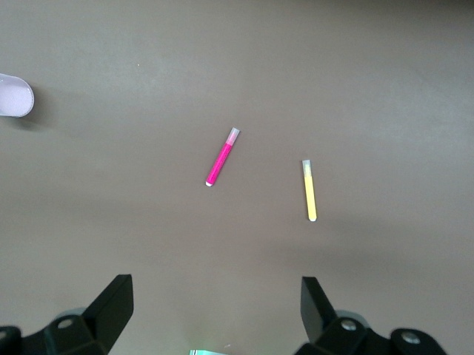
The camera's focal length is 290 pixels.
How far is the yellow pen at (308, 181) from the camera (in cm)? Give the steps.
True size ≈ 13.2 cm
Edges: (306, 159), (313, 220)
Size in the image = √((313 − 306)² + (220 − 159)²) = 61 px
Depth = focal length × true size / size in the image = 290 × 13.2 / 61 = 62.8 cm
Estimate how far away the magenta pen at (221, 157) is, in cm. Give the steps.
True size ≈ 13.3 cm
Edges: (207, 186), (236, 129)
Size in the image = √((236 − 207)² + (186 − 129)²) = 64 px
Depth = focal length × true size / size in the image = 290 × 13.3 / 64 = 60.3 cm
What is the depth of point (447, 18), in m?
0.548
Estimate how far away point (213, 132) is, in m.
0.596
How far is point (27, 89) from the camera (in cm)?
57.7
